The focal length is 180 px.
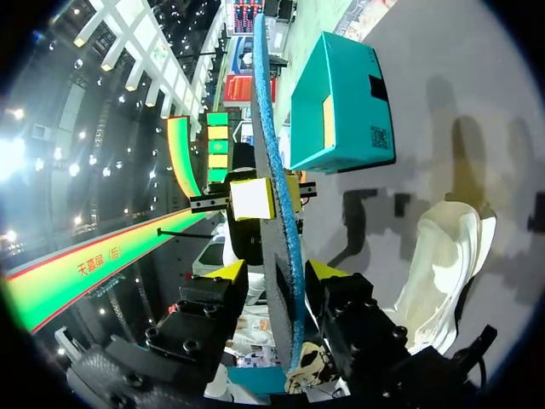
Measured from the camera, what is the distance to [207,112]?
24.699 ft

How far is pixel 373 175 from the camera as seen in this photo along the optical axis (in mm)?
370

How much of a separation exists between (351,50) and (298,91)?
0.31 m

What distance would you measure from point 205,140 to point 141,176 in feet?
11.22

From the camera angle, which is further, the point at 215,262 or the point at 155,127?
the point at 155,127

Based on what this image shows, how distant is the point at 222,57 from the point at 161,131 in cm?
469.7

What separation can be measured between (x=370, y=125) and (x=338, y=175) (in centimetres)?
27.6

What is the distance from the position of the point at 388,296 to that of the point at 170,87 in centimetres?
852.9

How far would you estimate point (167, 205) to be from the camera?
7312 mm

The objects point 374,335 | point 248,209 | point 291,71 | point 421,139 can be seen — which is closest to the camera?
point 374,335

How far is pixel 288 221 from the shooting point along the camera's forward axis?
7.4cm

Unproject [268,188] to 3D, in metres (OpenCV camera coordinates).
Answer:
(-0.003, -0.004, 0.090)

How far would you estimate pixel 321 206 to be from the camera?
2.260 feet

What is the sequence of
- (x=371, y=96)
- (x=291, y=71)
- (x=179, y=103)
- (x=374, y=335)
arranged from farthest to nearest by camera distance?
(x=179, y=103), (x=291, y=71), (x=371, y=96), (x=374, y=335)

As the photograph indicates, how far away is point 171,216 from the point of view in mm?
7064

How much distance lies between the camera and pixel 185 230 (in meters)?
7.76

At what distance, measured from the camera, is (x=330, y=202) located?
1.989ft

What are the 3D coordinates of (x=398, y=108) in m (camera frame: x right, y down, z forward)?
(0.245, -0.174, 0.266)

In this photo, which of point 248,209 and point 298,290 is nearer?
point 298,290

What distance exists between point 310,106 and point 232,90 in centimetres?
772.6

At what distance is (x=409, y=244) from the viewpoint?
248 mm

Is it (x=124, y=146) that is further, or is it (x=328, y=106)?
(x=124, y=146)

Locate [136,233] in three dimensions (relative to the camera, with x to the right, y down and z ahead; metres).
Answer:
(-4.737, 1.280, 4.782)
